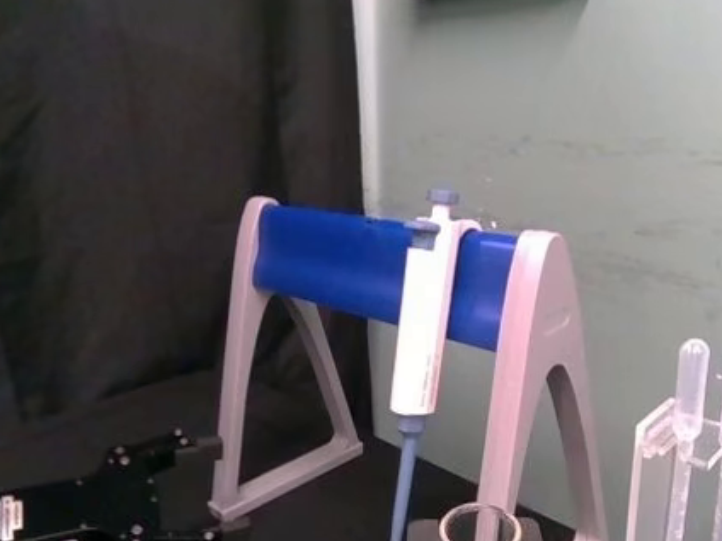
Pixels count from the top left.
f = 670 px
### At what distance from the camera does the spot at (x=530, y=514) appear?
Around 0.568 meters.

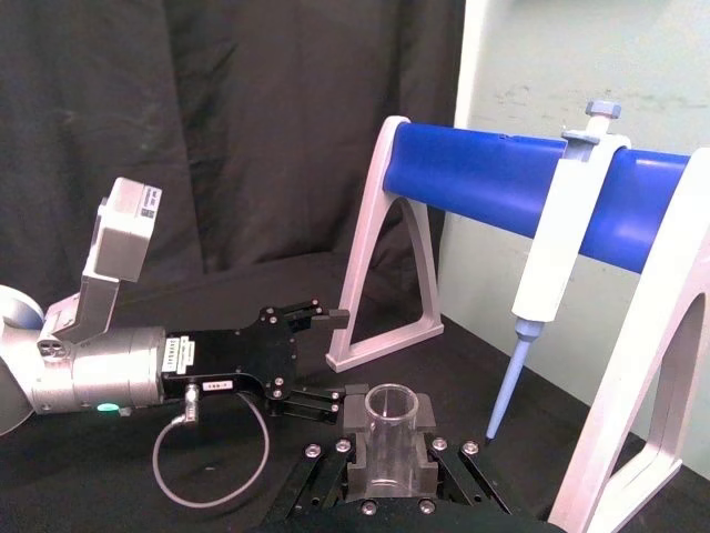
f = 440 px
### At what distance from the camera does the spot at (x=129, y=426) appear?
Around 0.418 meters.

